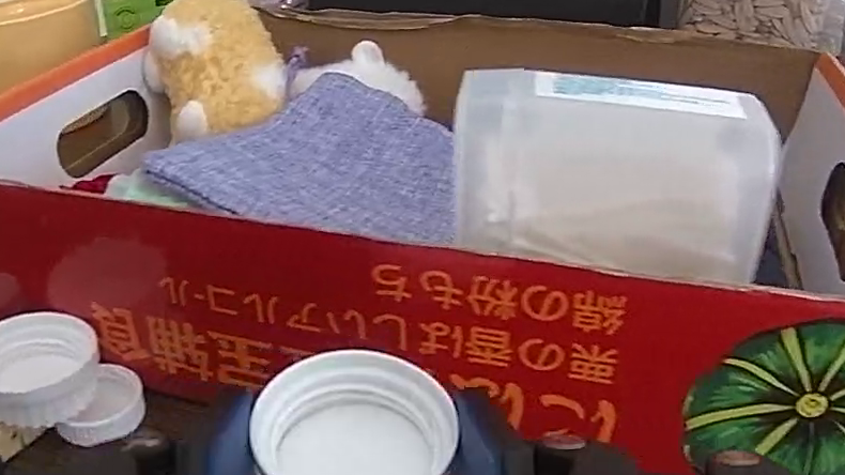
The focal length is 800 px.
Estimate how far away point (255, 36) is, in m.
0.352
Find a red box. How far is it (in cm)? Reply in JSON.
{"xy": [836, 374], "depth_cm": 15.6}
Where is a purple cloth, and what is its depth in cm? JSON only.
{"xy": [343, 157], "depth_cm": 31.3}
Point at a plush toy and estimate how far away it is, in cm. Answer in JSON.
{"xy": [213, 57], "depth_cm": 34.1}
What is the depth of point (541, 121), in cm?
19.3
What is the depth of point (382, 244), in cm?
18.2
